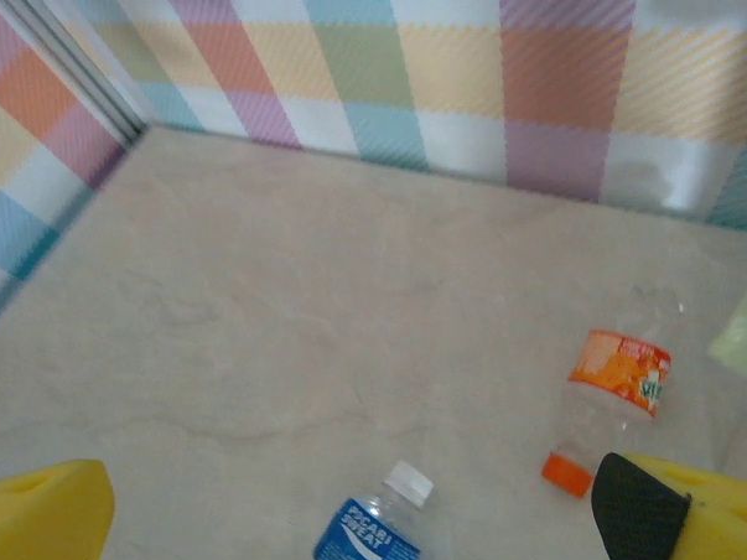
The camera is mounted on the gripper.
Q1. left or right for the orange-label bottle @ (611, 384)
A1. Going by the photo, right.

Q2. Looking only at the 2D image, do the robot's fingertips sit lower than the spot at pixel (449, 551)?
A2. No.

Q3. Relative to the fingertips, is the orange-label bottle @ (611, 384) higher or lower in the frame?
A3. In the frame, the orange-label bottle @ (611, 384) appears higher than the fingertips.

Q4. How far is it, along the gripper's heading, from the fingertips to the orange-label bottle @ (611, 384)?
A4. Around 8 in to go.

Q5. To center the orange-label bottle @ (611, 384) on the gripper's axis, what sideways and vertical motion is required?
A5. Move the gripper 7 in right and 5 in down.

